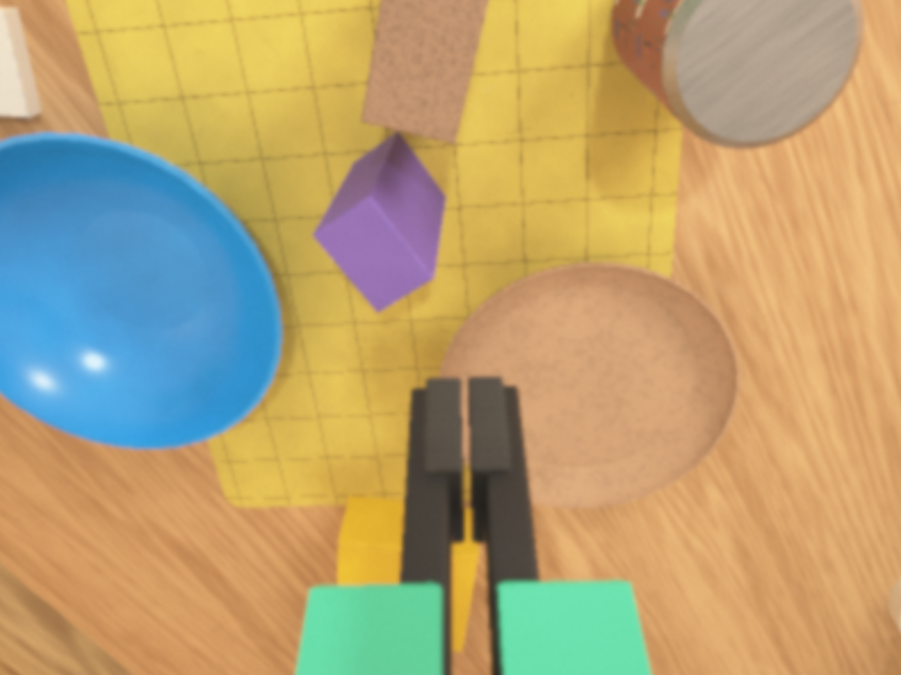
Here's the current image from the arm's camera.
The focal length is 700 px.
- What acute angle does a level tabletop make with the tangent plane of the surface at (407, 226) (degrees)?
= 89
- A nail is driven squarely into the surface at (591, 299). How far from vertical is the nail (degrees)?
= 0
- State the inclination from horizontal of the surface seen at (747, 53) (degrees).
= 0
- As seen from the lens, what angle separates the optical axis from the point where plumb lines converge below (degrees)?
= 31
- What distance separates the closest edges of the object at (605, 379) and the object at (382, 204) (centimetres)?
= 6
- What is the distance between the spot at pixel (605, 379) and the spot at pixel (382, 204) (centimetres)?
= 21
